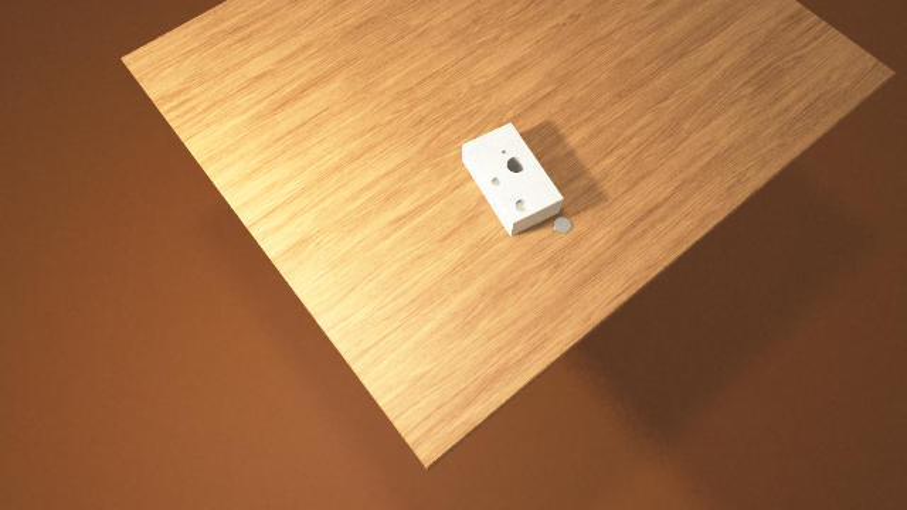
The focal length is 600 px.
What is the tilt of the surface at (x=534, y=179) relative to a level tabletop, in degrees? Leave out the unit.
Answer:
0
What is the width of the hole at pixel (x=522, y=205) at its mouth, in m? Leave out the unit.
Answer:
0.019
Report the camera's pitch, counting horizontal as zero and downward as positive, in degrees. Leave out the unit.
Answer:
67
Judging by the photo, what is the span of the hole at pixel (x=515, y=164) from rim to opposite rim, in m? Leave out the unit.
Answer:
0.026
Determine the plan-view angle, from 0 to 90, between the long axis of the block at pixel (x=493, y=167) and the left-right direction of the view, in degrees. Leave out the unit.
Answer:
62
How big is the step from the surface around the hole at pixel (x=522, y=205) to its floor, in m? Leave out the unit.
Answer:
0.008
